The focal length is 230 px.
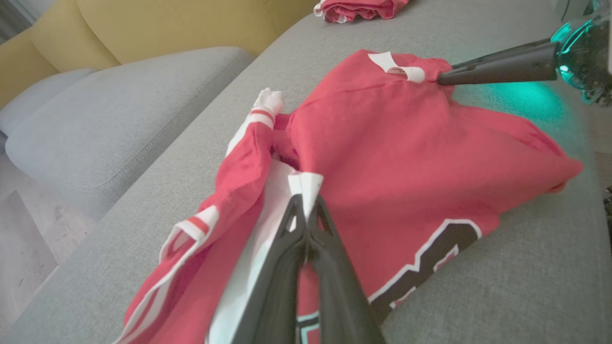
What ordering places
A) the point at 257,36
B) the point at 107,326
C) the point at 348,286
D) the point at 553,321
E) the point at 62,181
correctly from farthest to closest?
1. the point at 257,36
2. the point at 62,181
3. the point at 107,326
4. the point at 553,321
5. the point at 348,286

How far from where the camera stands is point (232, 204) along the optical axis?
11.2cm

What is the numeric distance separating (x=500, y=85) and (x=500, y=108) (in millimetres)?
37

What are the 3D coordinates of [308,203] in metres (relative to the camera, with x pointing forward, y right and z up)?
(0.092, 0.001, -0.008)

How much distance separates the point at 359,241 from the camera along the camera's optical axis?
126 millimetres

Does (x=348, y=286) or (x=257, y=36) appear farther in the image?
(x=257, y=36)

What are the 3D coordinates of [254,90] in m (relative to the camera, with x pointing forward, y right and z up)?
(0.342, -0.076, 0.135)

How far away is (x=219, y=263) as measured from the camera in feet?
0.391

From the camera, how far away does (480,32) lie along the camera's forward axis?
0.936 ft

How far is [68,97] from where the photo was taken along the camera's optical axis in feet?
2.671

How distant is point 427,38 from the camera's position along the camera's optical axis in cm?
30.0

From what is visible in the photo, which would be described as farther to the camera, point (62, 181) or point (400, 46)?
point (62, 181)

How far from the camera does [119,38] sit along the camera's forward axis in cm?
100.7

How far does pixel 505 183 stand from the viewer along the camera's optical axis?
0.131m

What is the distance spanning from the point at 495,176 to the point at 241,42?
76.1cm

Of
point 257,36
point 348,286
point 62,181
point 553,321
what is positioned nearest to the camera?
point 348,286

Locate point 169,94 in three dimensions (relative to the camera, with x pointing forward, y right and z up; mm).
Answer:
(527, -314, 202)

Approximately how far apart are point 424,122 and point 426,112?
0.013 metres

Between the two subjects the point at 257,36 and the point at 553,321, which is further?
the point at 257,36

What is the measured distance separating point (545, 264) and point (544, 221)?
0.030 m

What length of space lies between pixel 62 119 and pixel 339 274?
0.972m

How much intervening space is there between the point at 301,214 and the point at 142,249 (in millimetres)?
201

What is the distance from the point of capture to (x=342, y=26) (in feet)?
1.303
